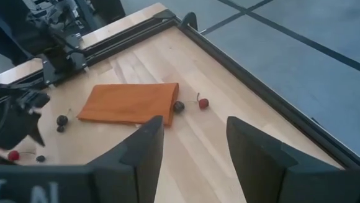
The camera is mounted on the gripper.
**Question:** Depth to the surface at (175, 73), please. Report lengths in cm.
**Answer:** Around 51.9 cm.

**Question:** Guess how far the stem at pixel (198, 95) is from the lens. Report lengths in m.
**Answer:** Roughly 0.461 m from the viewpoint.

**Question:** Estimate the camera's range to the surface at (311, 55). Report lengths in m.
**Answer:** Depth: 1.652 m.

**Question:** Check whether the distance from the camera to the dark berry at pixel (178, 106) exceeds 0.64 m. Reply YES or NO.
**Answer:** NO

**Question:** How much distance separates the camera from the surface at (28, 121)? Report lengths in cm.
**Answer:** Its depth is about 29.7 cm.

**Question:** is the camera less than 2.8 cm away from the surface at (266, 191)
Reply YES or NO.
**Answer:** NO

